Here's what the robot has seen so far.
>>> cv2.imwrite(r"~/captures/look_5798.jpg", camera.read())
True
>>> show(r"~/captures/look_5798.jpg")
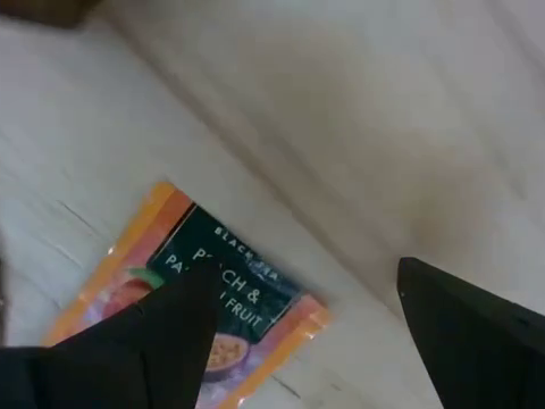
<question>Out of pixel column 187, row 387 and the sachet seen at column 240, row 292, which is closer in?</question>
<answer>pixel column 187, row 387</answer>
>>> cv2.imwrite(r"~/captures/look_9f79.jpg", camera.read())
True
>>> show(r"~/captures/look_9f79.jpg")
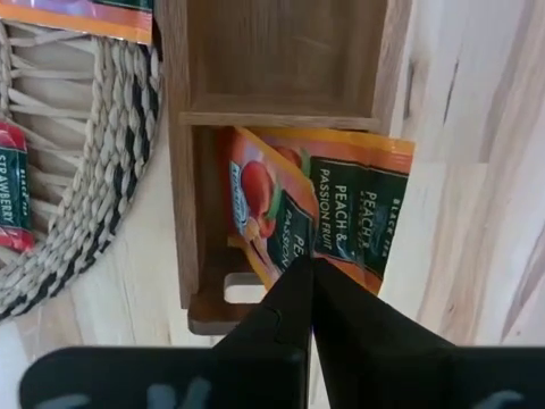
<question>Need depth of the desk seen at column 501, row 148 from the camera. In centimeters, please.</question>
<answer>19.4 centimetres</answer>
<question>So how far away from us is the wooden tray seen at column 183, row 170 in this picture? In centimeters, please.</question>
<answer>13.4 centimetres</answer>
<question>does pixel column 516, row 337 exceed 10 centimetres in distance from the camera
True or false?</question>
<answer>true</answer>
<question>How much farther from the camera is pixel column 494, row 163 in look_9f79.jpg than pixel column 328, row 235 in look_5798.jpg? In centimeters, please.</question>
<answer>8.6 centimetres</answer>
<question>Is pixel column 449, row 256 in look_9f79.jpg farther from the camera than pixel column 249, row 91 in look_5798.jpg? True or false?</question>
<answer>true</answer>
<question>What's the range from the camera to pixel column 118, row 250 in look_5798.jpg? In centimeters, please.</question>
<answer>11.3 centimetres</answer>
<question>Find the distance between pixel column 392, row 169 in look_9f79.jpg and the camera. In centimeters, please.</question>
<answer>12.9 centimetres</answer>
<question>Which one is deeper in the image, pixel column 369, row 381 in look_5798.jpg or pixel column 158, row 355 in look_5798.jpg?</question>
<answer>pixel column 369, row 381 in look_5798.jpg</answer>
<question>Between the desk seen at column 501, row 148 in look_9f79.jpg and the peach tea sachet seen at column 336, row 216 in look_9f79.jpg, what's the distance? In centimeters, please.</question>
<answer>11.6 centimetres</answer>
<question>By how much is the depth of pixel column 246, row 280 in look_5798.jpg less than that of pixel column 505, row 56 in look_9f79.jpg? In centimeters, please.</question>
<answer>6.0 centimetres</answer>
